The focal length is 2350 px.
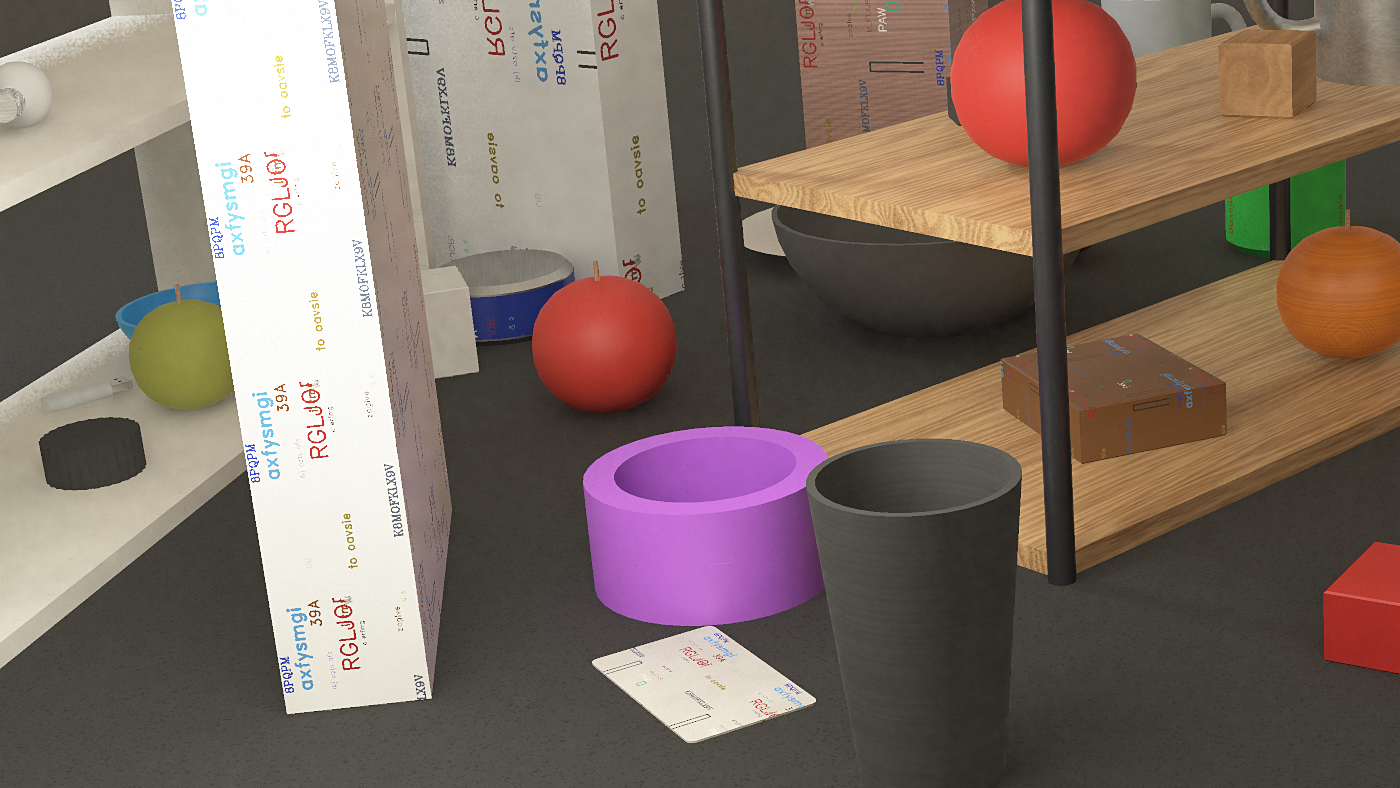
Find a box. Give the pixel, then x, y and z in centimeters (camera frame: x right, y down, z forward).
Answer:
[1123, 397], at (18.8, 0.2, 104.3)

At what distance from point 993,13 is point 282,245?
1.075 feet

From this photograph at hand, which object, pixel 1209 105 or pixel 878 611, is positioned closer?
pixel 878 611

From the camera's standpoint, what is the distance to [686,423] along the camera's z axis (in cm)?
117.3

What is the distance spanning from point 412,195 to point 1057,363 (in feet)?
1.84

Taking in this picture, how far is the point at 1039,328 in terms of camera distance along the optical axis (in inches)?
35.91

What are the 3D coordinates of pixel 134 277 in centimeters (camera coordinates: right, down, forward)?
(-37.3, -7.7, 154.9)

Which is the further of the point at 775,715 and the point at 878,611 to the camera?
the point at 775,715

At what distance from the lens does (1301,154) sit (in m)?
0.99

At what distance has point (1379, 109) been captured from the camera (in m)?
1.05

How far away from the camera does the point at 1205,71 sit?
3.813 feet

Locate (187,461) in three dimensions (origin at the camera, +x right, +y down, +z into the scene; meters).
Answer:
(-0.252, 0.033, 1.155)

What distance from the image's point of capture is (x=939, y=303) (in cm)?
122.4

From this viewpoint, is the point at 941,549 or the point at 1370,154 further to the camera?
the point at 1370,154

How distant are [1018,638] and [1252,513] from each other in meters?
0.15

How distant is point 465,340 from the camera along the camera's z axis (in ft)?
4.19

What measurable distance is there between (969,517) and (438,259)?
768mm

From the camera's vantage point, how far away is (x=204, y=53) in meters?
0.81
